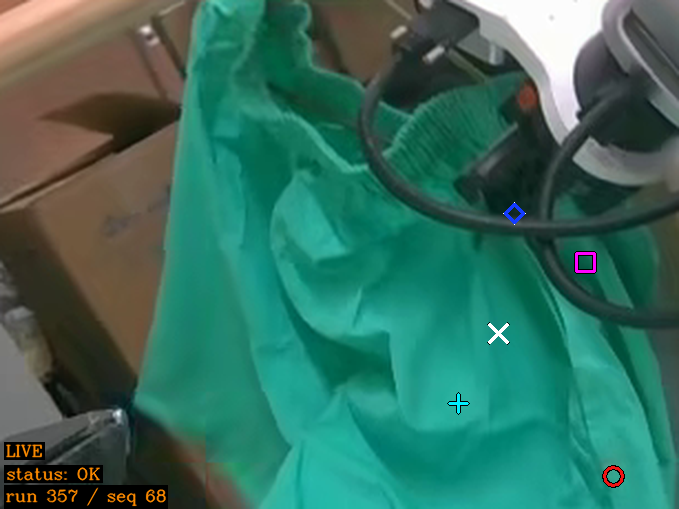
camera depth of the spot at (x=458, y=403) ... 37.5 centimeters
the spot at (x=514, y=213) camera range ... 33.0 centimeters
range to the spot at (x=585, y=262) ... 33.3 centimeters
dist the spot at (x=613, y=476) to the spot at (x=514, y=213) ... 11.2 centimeters
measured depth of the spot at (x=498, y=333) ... 37.7 centimeters
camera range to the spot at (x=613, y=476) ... 33.5 centimeters
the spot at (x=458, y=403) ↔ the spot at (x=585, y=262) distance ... 8.6 centimeters
